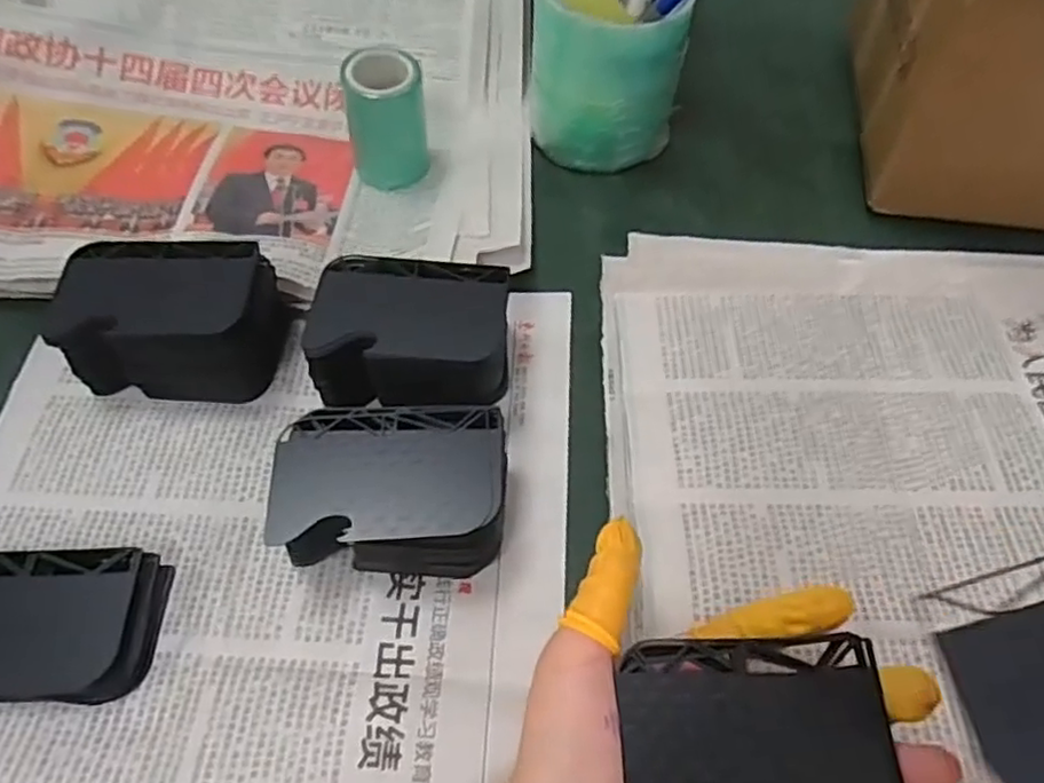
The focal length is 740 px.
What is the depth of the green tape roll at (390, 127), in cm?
40.8
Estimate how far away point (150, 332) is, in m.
0.318
